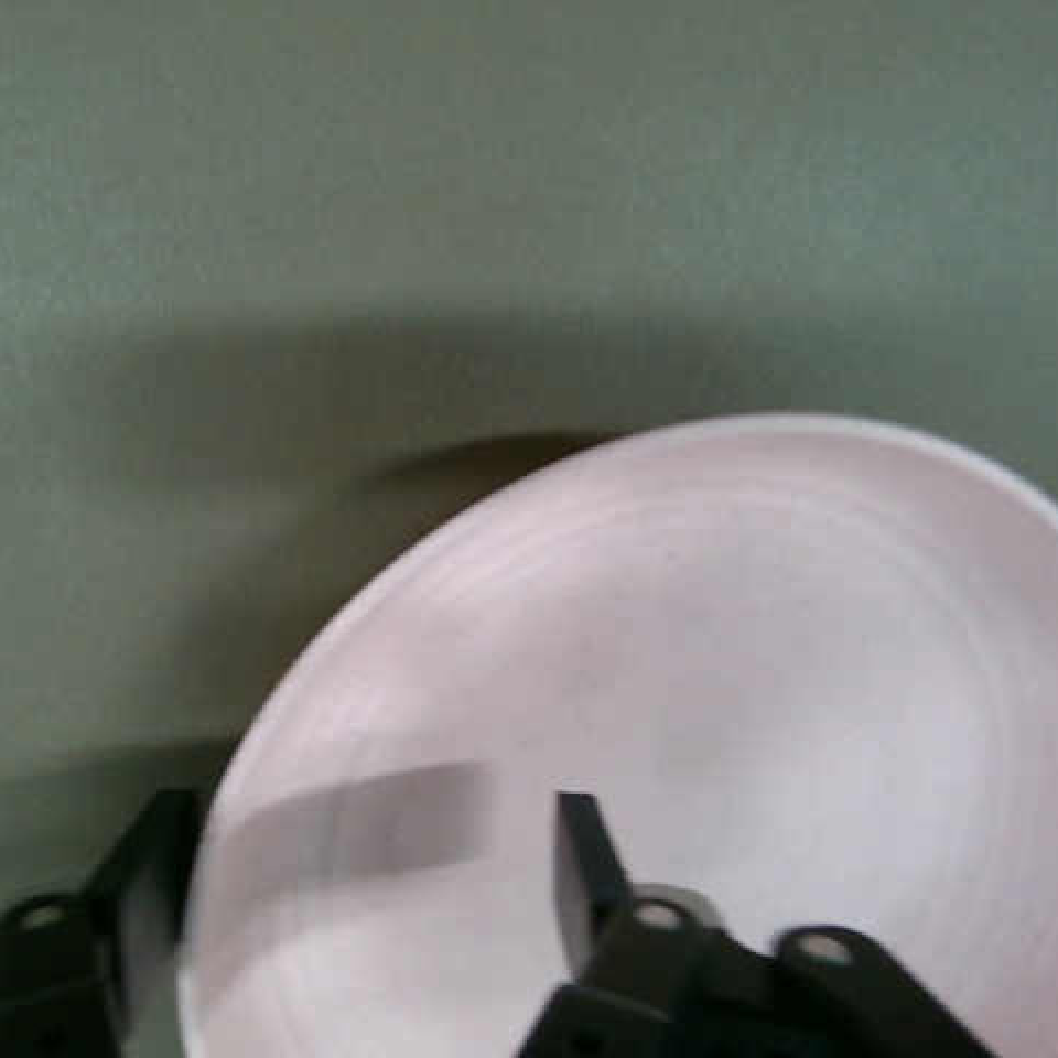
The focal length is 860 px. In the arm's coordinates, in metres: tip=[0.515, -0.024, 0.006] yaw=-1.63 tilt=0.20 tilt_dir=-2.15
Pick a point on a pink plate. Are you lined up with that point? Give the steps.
Pink plate: pixel (821, 649)
Where the gripper would land: (374, 861)
Gap right in the picture ≈ 0.088 m
Gap up in the picture ≈ 0.039 m
Picture right, in the arm's axes = (cos(yaw), sin(yaw)) = (cos(-1.63), sin(-1.63)) = (-0.059, -0.998)
Picture up, in the arm's axes = (-sin(yaw), cos(yaw)) = (0.998, -0.059)
Move = gap right × picture right + gap up × picture up = 0.088 × (-0.059, -0.998) + 0.039 × (0.998, -0.059) = (0.034, -0.090) m
Goal = tip + move = (0.515, -0.024) + (0.034, -0.090) = (0.549, -0.114) m
Distance to move = √(0.034² + (-0.090)²) = 0.096 m
Lined up (within 0.02 m)? 0.096 ≥ 0.02, so no
